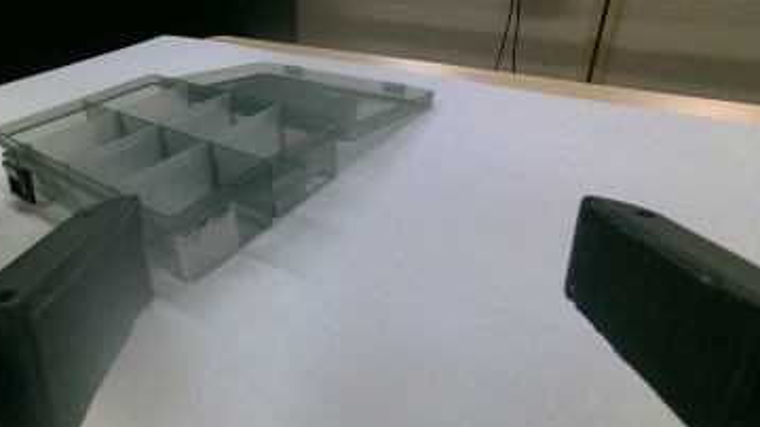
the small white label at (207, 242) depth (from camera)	0.220 metres
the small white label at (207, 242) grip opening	0.032 metres
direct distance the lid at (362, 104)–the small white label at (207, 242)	0.226 metres
